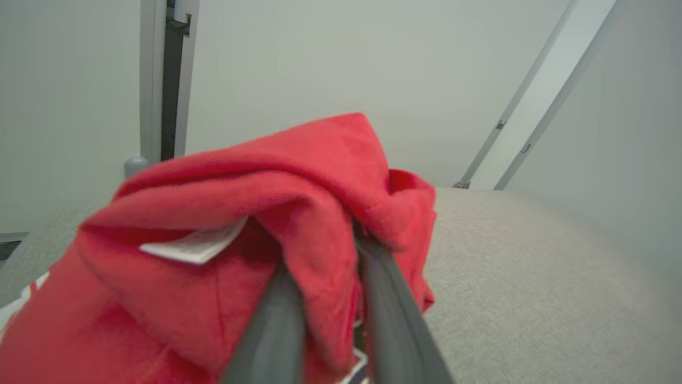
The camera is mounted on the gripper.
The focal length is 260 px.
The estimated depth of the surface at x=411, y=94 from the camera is 704 millimeters.
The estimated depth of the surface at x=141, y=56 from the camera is 389 millimeters.
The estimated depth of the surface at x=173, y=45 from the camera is 402 millimeters.
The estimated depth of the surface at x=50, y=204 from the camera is 431 millimeters.
